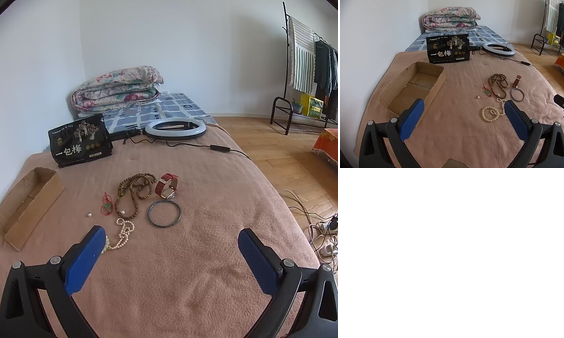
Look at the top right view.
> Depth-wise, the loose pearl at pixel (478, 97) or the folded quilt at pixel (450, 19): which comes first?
the loose pearl
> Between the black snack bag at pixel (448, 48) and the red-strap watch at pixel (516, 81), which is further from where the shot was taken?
the black snack bag
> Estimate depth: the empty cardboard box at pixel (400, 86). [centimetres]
around 34.3 cm
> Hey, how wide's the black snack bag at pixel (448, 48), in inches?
around 6.1 in
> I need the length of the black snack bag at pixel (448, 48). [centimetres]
around 23.7 cm
